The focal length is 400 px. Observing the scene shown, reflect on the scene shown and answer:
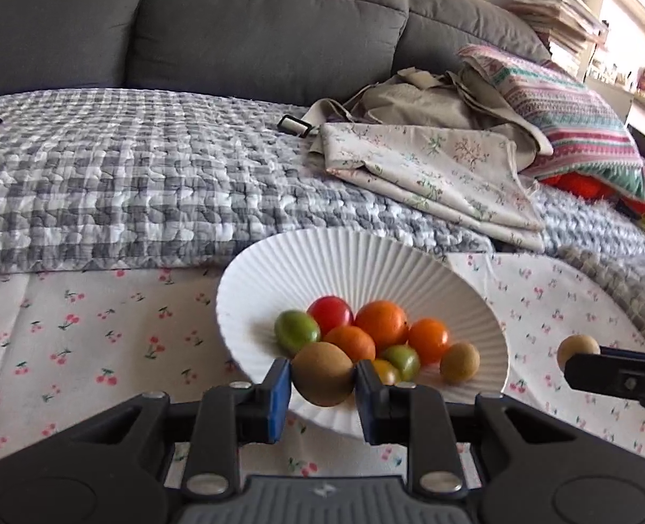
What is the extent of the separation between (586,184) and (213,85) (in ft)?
2.533

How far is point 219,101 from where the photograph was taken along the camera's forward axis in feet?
2.264

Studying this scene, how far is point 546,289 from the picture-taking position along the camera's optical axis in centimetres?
40.6

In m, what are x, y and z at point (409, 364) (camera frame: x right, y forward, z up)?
(0.057, 0.249, -0.067)

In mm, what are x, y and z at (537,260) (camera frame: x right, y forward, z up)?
(265, 439, 4)

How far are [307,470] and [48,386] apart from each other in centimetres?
17.5

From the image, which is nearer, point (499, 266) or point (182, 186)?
point (182, 186)

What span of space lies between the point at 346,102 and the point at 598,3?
4.297 ft

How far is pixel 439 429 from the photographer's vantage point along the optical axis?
7.9cm

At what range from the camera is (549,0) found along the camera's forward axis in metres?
0.863

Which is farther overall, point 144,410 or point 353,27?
point 353,27

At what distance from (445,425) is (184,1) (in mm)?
876

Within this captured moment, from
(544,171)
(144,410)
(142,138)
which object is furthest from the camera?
(544,171)

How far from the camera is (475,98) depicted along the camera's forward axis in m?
0.701

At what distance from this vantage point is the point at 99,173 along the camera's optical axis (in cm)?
32.5

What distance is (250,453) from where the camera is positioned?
0.205 metres

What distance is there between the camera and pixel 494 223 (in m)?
0.466

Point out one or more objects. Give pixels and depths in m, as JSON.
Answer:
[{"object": "cherry-print cloth", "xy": [35, 342], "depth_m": 0.229}, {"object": "brown kiwi", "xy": [323, 372], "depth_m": 0.138}, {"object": "white ribbed bowl", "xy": [356, 257], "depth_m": 0.352}]
